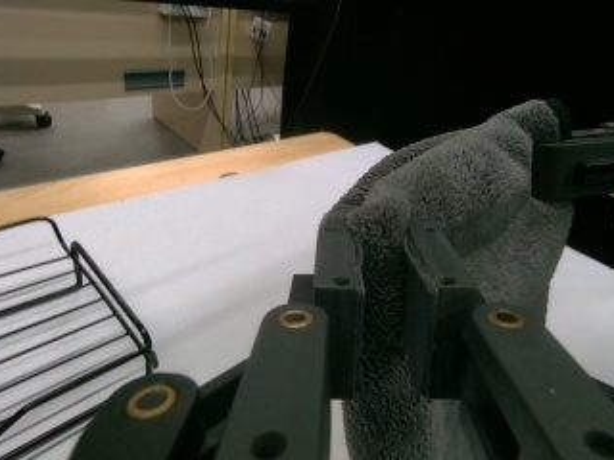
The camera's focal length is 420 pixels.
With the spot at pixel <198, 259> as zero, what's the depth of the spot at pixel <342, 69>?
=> Taking the spot at pixel <198, 259> as the reference, the spot at pixel <342, 69> is farther away by 1.10 m.
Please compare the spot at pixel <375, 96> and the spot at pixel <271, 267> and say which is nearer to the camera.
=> In the depth comparison of the spot at pixel <375, 96> and the spot at pixel <271, 267>, the closer one is the spot at pixel <271, 267>.
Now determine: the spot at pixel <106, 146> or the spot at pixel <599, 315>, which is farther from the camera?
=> For the spot at pixel <106, 146> versus the spot at pixel <599, 315>, the deeper object is the spot at pixel <106, 146>.
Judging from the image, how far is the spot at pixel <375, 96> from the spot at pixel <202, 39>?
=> The vector from the spot at pixel <375, 96> to the spot at pixel <202, 39> has a length of 0.66 m.
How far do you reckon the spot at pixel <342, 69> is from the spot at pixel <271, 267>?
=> The distance from the spot at pixel <342, 69> to the spot at pixel <271, 267> is 1.26 m.
